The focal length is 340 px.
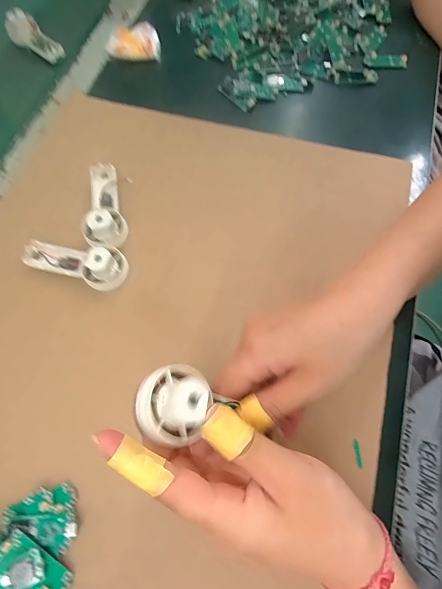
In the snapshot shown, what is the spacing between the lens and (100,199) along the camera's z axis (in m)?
0.347

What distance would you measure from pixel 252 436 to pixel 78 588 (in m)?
0.173

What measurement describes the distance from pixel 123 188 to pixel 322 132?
0.798ft

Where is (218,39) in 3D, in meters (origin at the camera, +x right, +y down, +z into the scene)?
(-0.003, -0.321, 0.433)

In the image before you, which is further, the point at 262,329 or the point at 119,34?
the point at 119,34

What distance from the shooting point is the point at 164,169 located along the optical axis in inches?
14.33

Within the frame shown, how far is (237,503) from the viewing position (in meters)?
0.163

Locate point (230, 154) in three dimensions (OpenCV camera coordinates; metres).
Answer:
(0.010, -0.149, 0.367)

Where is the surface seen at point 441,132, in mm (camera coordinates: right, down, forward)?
(388, -284, 606)

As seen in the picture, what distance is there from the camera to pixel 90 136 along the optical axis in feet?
1.245

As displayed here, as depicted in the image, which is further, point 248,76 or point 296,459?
point 248,76

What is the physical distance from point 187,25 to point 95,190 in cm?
28.4

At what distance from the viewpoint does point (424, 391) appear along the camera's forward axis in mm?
314

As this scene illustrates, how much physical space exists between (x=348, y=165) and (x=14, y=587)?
1.424 ft

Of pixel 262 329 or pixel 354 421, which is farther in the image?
pixel 354 421

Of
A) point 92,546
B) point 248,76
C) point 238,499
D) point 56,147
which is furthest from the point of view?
point 248,76

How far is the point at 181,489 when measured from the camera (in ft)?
0.511

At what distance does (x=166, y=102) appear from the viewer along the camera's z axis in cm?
41.9

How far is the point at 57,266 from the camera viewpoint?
12.56 inches

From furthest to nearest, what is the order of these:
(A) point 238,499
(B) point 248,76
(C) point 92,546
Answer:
(B) point 248,76 → (C) point 92,546 → (A) point 238,499

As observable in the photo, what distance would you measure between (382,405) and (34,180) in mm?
395

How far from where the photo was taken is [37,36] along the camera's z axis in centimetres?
46.4

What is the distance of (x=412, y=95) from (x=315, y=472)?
1.503 ft
